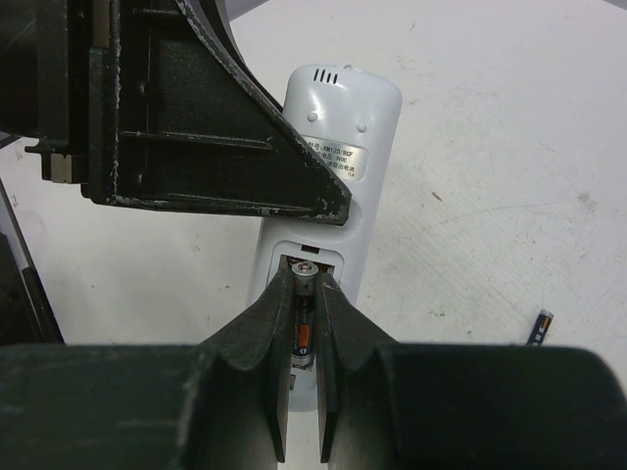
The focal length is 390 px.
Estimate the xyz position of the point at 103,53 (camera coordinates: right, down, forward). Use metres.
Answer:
(-0.064, -0.056, 0.118)

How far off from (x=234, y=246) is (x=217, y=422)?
326 millimetres

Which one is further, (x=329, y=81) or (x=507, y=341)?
(x=507, y=341)

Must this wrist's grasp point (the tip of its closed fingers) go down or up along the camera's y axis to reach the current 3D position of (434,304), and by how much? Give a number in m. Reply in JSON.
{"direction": "down", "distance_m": 0.038}

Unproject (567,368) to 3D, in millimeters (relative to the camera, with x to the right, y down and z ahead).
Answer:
(22, 12, 33)

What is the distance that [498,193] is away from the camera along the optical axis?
1.160 feet

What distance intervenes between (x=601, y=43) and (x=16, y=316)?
66.3 cm

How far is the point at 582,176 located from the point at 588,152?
31 millimetres

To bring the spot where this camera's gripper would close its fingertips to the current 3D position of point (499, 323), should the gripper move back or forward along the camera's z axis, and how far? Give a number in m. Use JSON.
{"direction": "forward", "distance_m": 0.148}

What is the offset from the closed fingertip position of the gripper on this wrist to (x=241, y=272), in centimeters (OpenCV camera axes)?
(-6.0, 1.6, 19.7)

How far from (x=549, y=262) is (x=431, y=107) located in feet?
0.657

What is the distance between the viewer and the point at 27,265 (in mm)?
381

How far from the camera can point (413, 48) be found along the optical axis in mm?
465

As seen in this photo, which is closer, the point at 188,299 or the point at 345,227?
the point at 345,227

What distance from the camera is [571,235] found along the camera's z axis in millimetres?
325

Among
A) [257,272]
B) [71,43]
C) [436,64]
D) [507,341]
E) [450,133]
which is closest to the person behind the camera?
[71,43]

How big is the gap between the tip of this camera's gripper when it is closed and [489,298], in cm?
21.8

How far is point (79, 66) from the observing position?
0.122 m

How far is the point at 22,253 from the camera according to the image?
38.9cm

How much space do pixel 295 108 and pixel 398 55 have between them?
37.6 centimetres

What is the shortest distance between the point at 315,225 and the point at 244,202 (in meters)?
0.028

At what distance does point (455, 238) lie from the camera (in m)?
0.337

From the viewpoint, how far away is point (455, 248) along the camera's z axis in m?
0.333

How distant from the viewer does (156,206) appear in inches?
5.01

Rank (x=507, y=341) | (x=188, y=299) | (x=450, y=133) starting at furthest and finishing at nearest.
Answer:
(x=450, y=133), (x=188, y=299), (x=507, y=341)

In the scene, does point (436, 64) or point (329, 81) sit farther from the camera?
point (436, 64)

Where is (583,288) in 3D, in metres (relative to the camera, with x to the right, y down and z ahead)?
(0.216, 0.043, 0.303)
